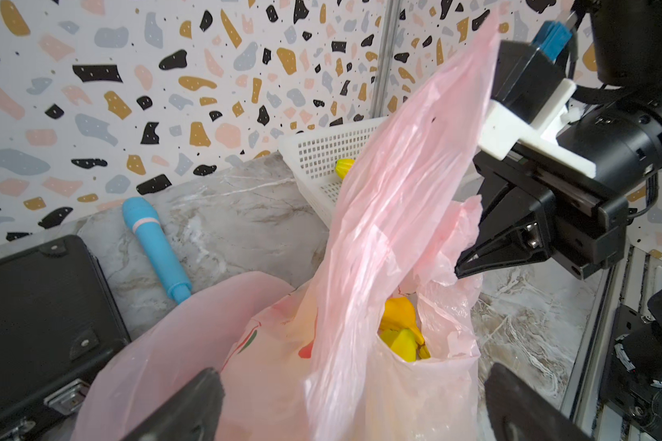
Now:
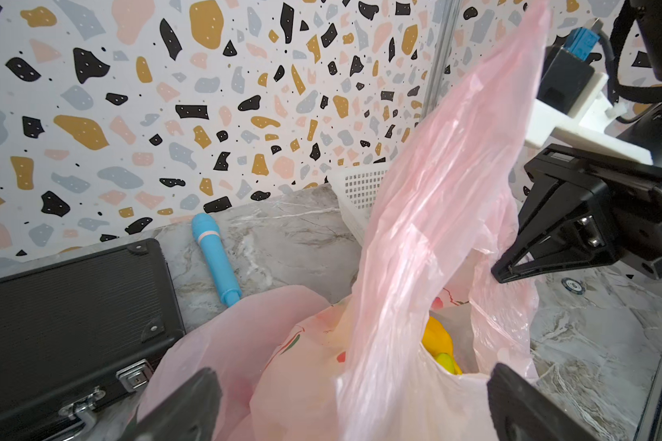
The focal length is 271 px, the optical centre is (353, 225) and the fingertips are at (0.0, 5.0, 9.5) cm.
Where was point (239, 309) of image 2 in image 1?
[185, 310]
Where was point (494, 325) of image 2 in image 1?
[441, 313]
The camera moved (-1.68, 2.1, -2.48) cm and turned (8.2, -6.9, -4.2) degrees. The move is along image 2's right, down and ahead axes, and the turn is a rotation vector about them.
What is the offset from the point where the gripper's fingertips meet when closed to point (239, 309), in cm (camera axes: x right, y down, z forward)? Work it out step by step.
Same point in image 1: (185, 310)
Lens distortion: small
With the camera's turn undone = (185, 310) rotated by (-8.2, 6.9, 4.2) degrees = (213, 336)
Parallax in y = 336 - 309 = 27 px
Pixels from centre = 336 - 225 = 111 px
Depth = (focal length × move down - pixels from centre × move ahead) / parallax = (271 × 2.1 - 111 × (-2.48)) / 27 = (569.1 - (-275.28)) / 27 = 844.38 / 27 = 31.3 cm
Right of the camera ≈ -13.2 cm
Down from the camera ≈ 9.1 cm
From the fingertips = (right, down, depth) - fingertips = (-13.2, 9.1, 31.3) - (0.0, 5.0, 9.5) = (-13.2, 4.1, 21.8) cm
Would the fingertips close on that exact spot? no
